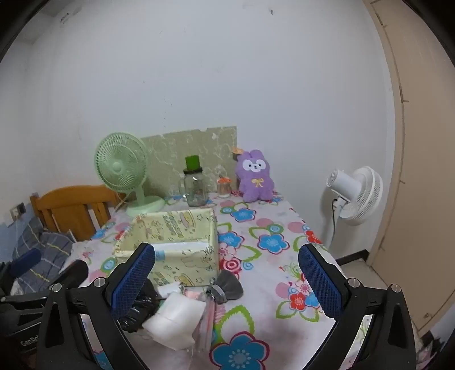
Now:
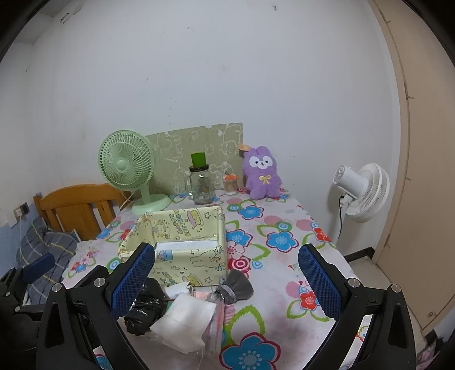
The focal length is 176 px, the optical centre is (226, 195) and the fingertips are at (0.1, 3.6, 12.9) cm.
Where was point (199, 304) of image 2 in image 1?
[190, 303]
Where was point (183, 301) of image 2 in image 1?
[175, 300]
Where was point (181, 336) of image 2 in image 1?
[172, 334]
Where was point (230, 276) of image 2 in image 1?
[221, 276]
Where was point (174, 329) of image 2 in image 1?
[165, 327]
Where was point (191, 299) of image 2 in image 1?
[182, 299]
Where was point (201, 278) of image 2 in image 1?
[192, 278]
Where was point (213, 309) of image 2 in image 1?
[203, 308]
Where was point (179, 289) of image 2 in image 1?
[171, 289]
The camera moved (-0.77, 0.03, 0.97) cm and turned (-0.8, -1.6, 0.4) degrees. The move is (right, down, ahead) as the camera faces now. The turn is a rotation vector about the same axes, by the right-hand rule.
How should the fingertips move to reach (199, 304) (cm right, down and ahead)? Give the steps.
In image 1: (190, 303)
Lens distortion: too large to triangulate
Depth ≈ 21.6 cm
Right of the camera ≈ -3.8 cm
Down from the camera ≈ 15.8 cm
Offset = (right, down, depth) - fingertips = (-3.8, 15.8, 21.6) - (0.1, 3.6, 12.9) = (-3.9, 12.2, 8.7) cm
Between the fingers? no
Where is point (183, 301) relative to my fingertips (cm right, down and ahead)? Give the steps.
In image 1: (175, 300)
Lens distortion: too large to triangulate
Depth ≈ 22.4 cm
Right of the camera ≈ -6.4 cm
Down from the camera ≈ 16.1 cm
Offset = (right, down, depth) - fingertips = (-6.4, 16.1, 22.4) - (0.1, 3.6, 12.9) = (-6.5, 12.5, 9.5) cm
Between the fingers? no
